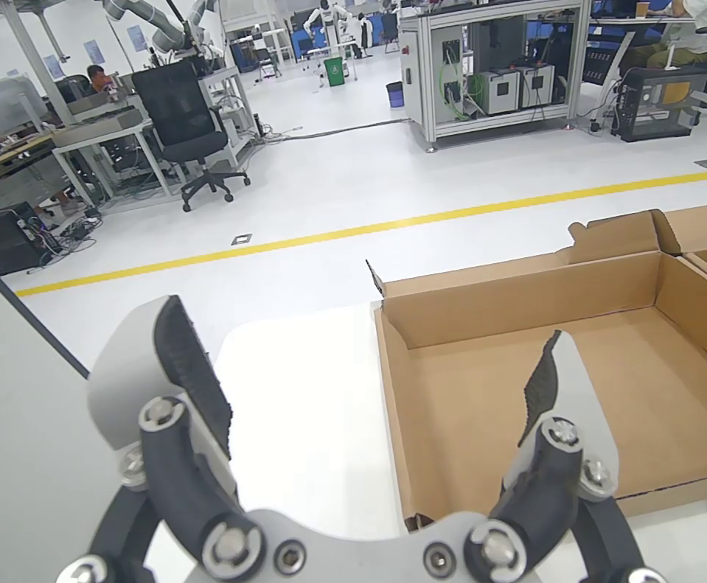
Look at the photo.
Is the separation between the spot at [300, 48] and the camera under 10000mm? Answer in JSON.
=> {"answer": true}
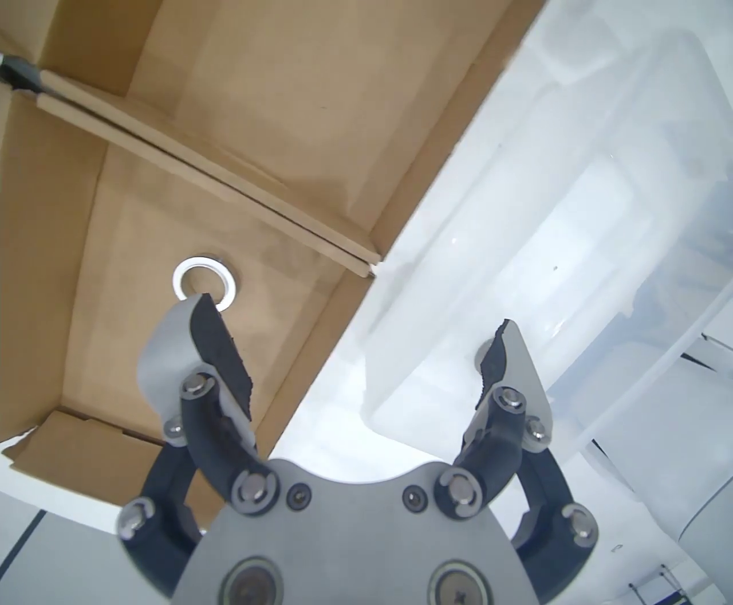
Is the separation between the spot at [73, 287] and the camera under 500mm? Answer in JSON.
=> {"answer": true}
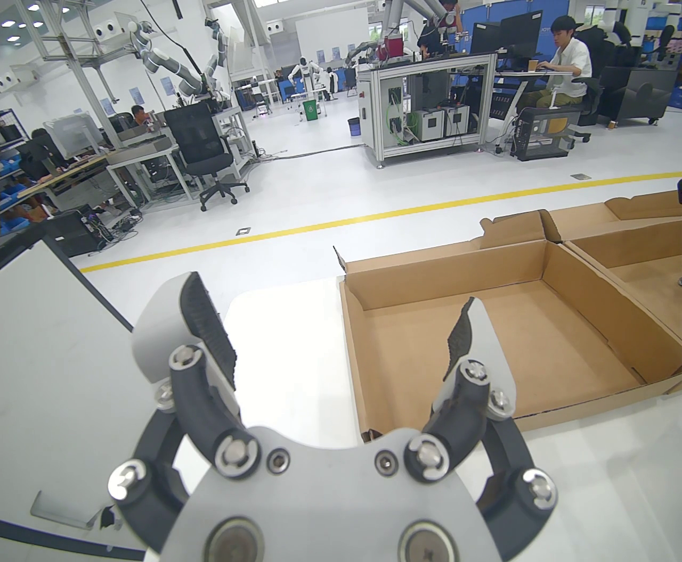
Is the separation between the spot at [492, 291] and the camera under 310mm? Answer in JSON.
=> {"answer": false}
